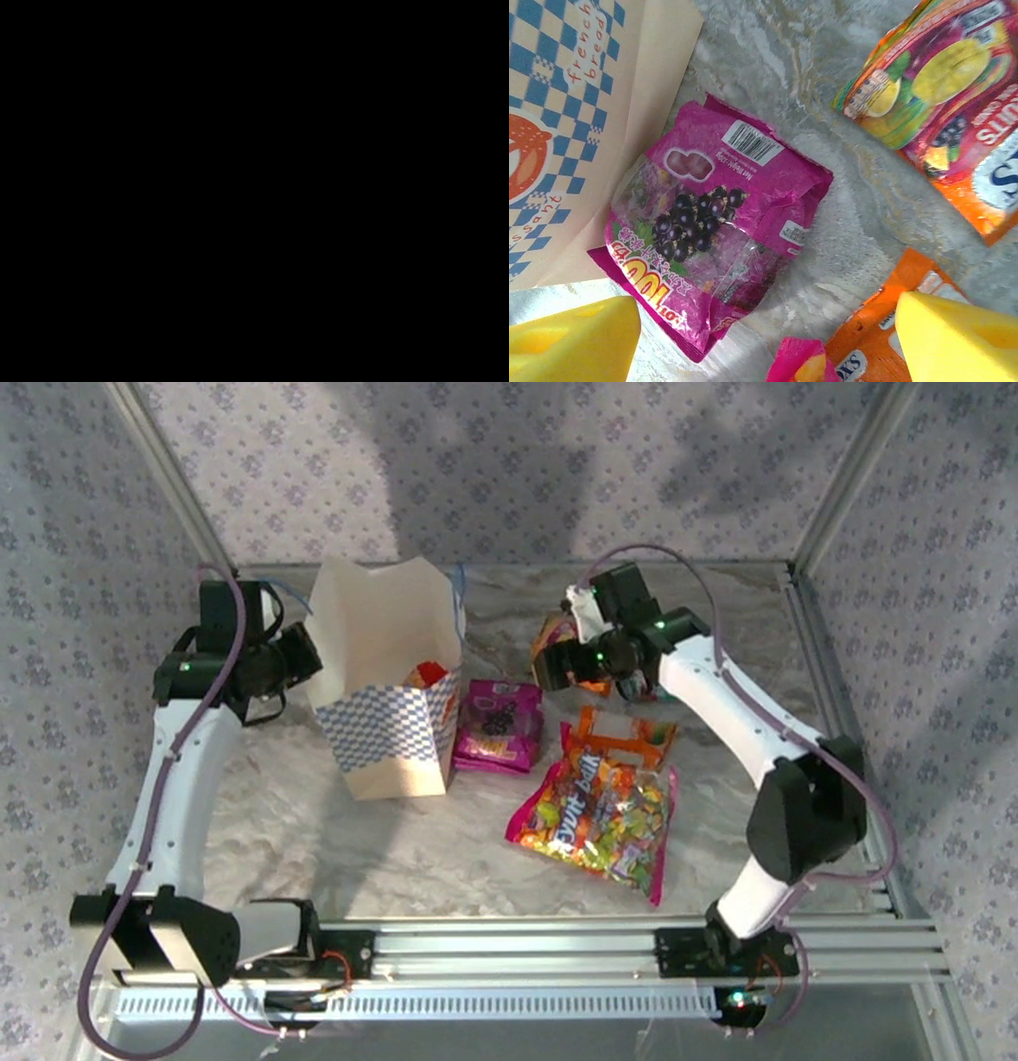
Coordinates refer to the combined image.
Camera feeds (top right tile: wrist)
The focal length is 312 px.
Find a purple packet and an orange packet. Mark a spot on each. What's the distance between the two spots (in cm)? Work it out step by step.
Purple packet: pixel (717, 239), depth ≈ 21.6 cm
Orange packet: pixel (939, 96), depth ≈ 20.7 cm
Difference across the image ≈ 17.9 cm
Depth difference = 21.6 - 20.7 = 0.9 cm
Total distance = sqrt(difference across the image^2 + depth difference^2) = sqrt(17.9^2 + 0.9^2) = 17.9 cm
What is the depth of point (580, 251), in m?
0.246
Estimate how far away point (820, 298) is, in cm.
24.8
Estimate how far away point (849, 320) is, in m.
0.231
